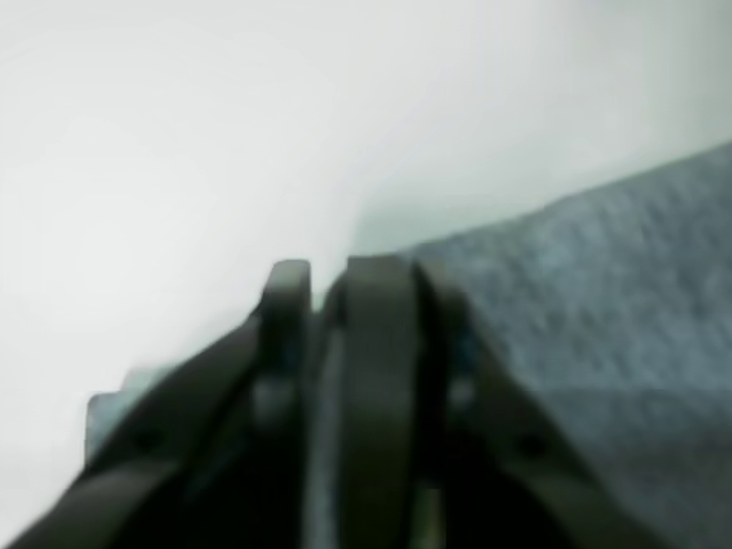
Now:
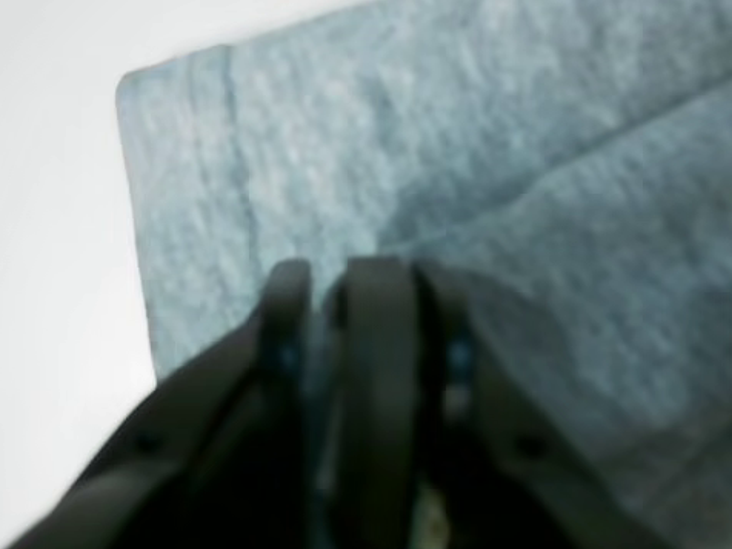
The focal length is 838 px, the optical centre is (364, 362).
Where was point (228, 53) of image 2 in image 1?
out of view
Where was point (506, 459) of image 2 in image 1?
on the gripper
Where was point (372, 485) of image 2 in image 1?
on the gripper
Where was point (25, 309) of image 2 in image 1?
out of view
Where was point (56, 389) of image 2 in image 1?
out of view
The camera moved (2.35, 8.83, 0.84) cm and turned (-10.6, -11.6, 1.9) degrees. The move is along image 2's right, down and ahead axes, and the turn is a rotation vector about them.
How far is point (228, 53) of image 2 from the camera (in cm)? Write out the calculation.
In image 1: out of view, so can't triangulate
Estimated depth: about 15.6 cm
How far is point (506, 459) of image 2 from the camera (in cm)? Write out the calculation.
In image 1: it moves with the camera, so can't triangulate
Estimated depth: about 8.6 cm
